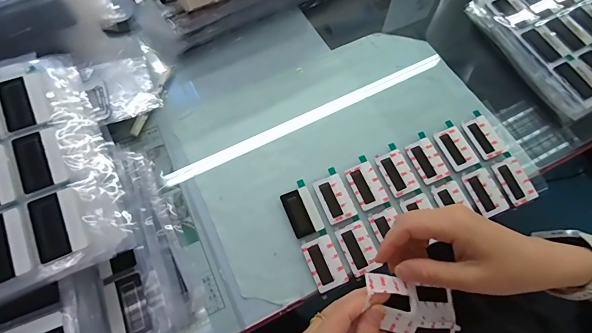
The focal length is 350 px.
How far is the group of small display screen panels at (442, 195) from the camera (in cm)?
40.8
